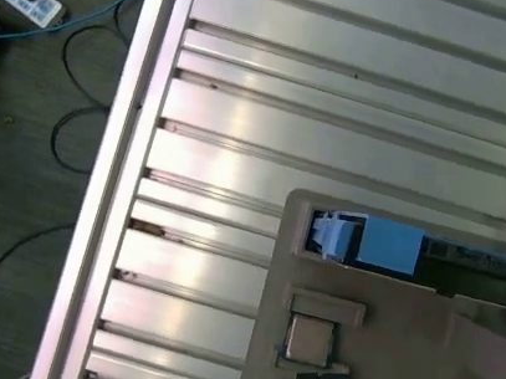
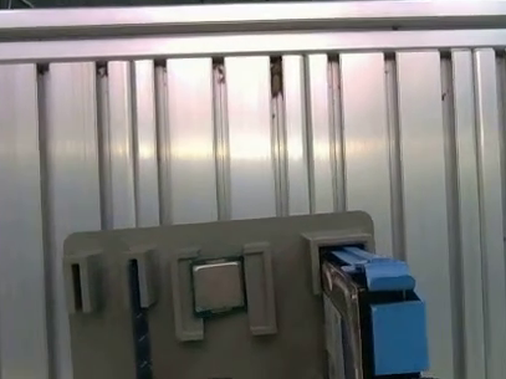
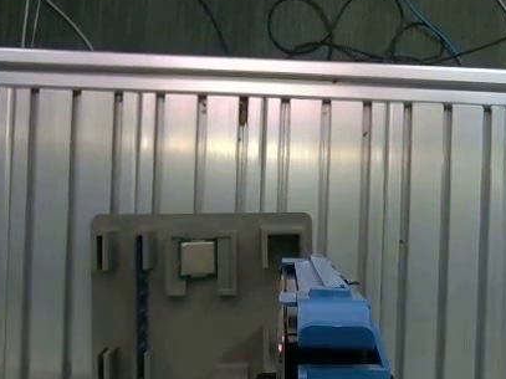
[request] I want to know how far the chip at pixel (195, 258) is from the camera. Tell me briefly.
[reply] It's 45.6cm away.
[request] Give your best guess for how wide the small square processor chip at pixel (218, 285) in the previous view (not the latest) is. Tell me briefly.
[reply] I'd say 3.1cm.
